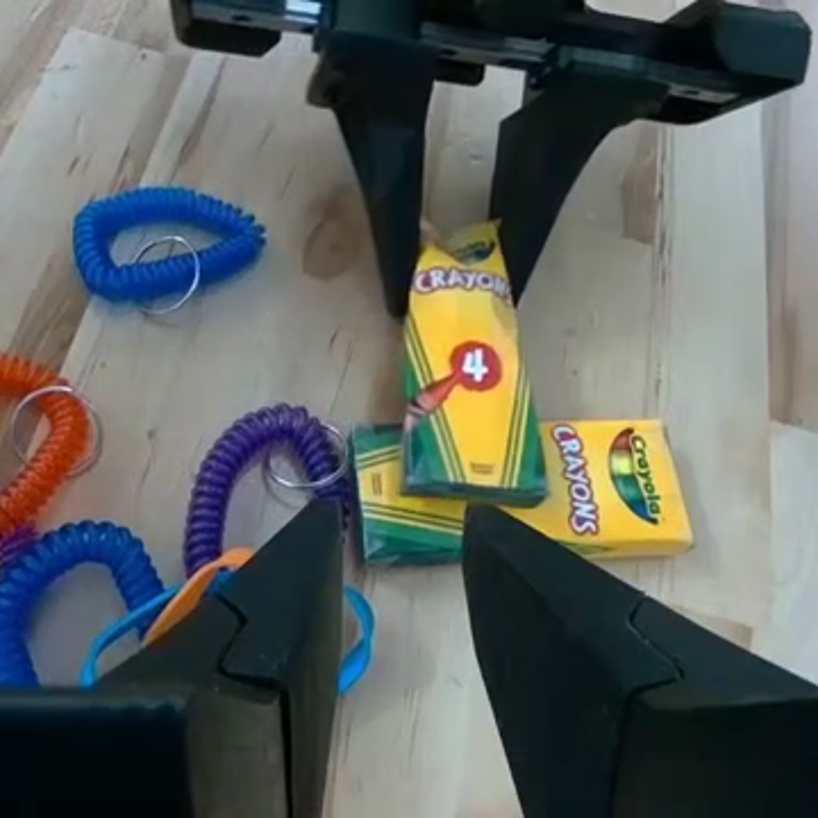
Operator: How far ahead along the tool axis is the yellow crayon box at [612, 510] from the TCP (cm)? Digits only.
Robot: 9.0
Operator: Am I to the right of the blue coil at [142, 282], meaning I should slide left?
Robot: yes
Operator: In this picture, how far from the camera is the blue coil at [142, 282] (cm)? Digits only.
Robot: 21.6
Operator: The yellow crayon box at [612, 510]: left or right of the hand?
Robot: right
